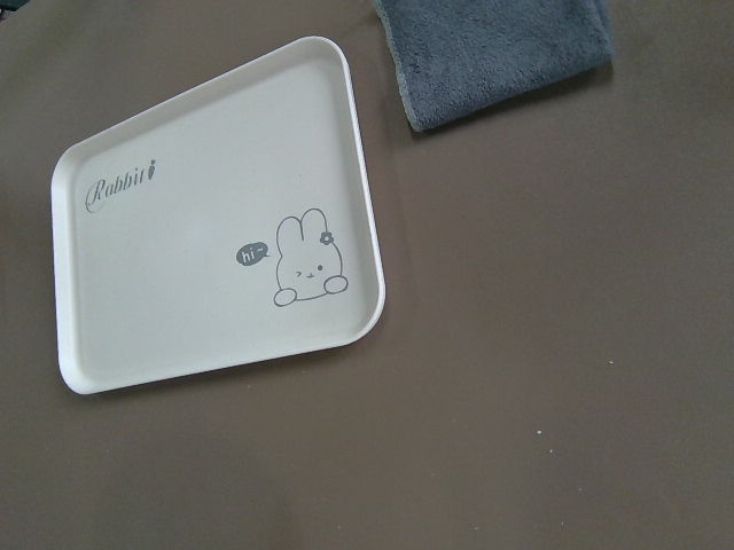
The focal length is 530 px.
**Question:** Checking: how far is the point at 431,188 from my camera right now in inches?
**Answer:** 13.4 in

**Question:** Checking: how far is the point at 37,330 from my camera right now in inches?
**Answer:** 19.4 in

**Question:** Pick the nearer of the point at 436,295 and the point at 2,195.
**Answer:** The point at 436,295

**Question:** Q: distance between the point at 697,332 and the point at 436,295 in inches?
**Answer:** 5.5 in

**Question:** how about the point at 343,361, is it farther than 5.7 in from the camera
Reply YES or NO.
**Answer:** YES

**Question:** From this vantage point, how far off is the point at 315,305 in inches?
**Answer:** 14.4 in

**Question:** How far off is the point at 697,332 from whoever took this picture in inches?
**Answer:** 10.6 in

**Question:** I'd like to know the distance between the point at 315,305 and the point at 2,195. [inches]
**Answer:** 15.5 in

